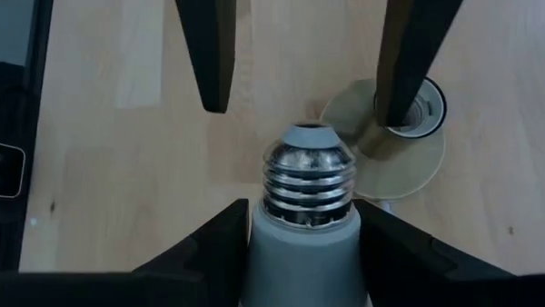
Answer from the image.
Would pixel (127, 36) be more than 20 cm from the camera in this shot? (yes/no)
Yes

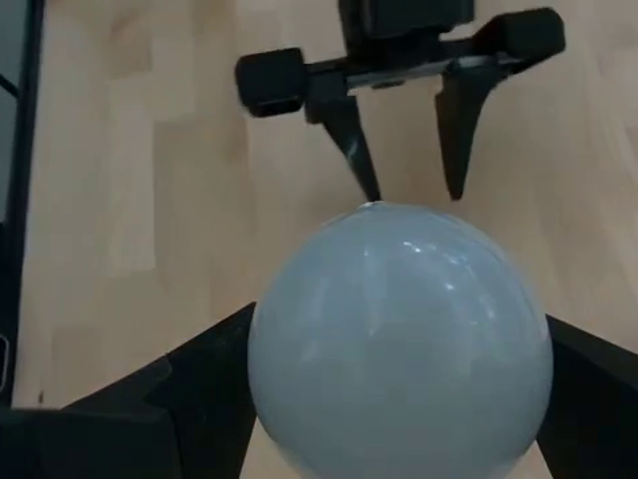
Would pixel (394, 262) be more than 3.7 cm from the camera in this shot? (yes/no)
Yes

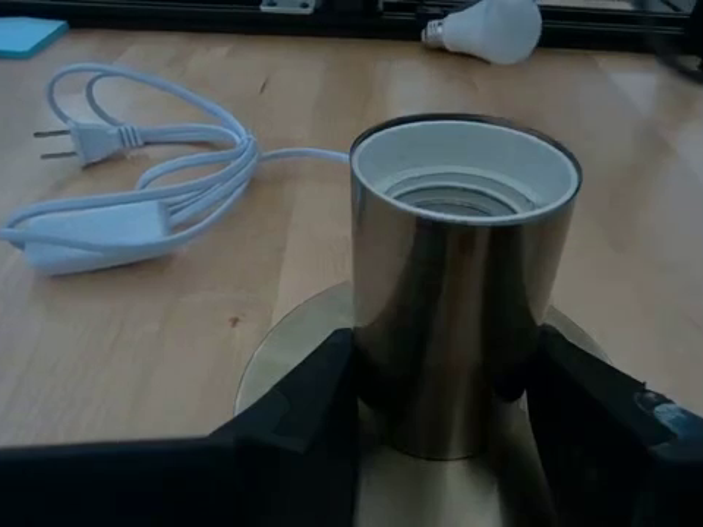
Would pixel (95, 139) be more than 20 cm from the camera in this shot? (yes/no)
Yes

